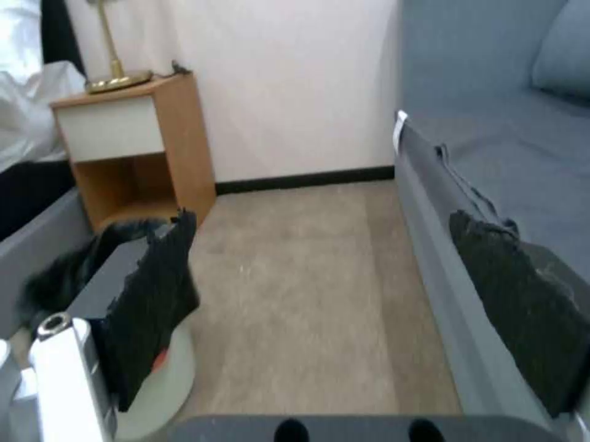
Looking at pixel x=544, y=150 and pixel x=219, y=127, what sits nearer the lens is pixel x=544, y=150.
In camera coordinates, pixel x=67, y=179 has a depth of 115.0 centimetres.
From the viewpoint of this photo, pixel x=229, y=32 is 119.4 centimetres away.
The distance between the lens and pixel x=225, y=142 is 135.5 centimetres.
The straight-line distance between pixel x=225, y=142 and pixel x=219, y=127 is 5.5 centimetres.
